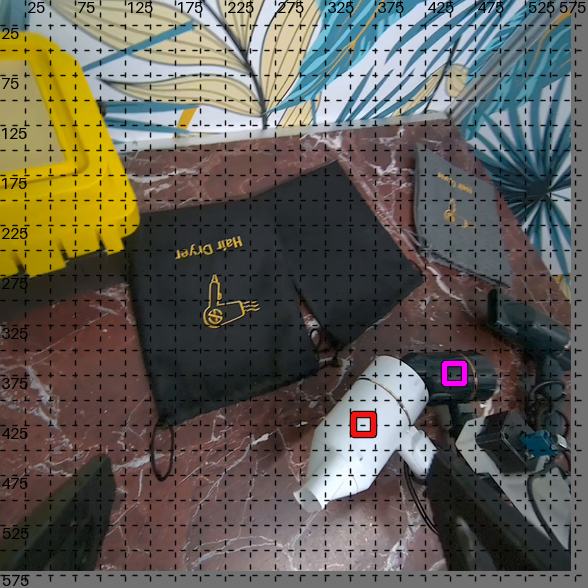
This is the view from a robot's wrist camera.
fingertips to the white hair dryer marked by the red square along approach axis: 15.3 centimetres.
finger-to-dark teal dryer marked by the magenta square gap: 40.2 centimetres.
